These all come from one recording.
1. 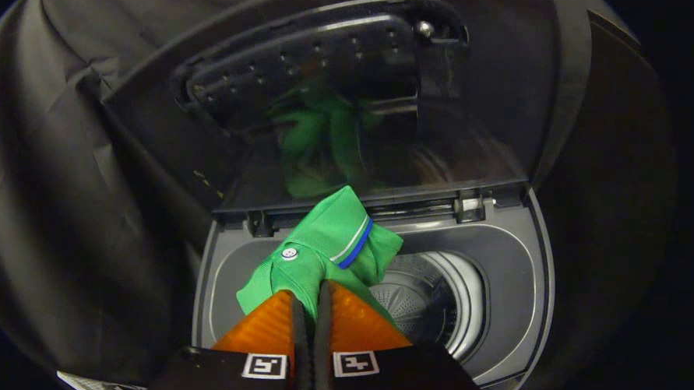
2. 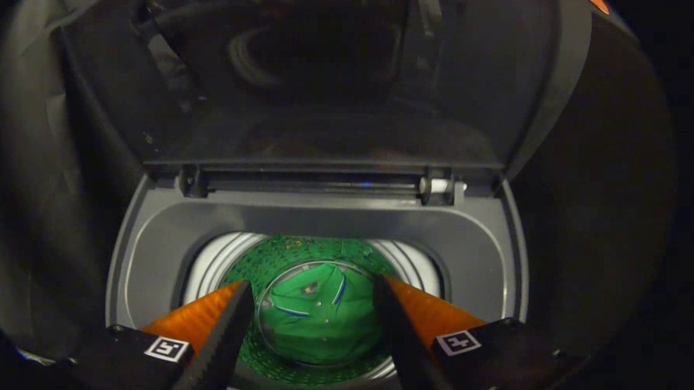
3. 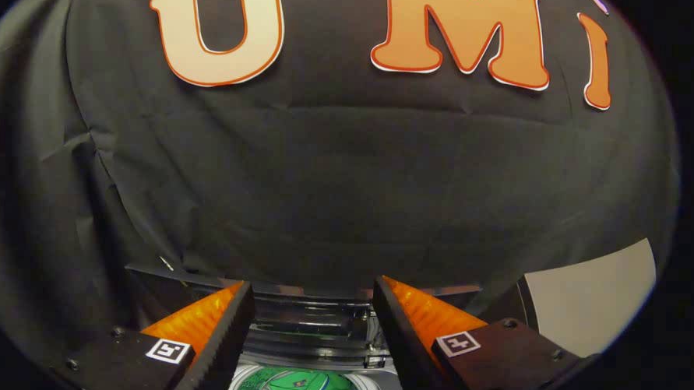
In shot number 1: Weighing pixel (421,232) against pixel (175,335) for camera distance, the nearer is pixel (421,232).
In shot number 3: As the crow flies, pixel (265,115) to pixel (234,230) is 0.372 m.
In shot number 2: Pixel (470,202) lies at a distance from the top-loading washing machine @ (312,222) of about 0.158 m.
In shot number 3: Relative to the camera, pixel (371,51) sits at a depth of 0.316 m.
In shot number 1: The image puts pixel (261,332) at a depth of 0.087 m.
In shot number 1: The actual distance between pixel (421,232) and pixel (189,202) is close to 0.748 m.
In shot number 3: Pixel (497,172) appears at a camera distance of 0.440 m.
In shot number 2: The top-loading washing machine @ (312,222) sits 0.239 m from the camera.
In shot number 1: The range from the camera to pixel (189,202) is 0.712 m.
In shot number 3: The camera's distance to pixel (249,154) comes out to 0.457 m.
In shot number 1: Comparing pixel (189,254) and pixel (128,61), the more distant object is pixel (189,254).
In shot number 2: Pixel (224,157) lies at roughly 0.217 m from the camera.
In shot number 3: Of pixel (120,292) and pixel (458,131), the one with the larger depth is pixel (120,292).
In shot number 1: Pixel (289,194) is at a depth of 0.262 m.
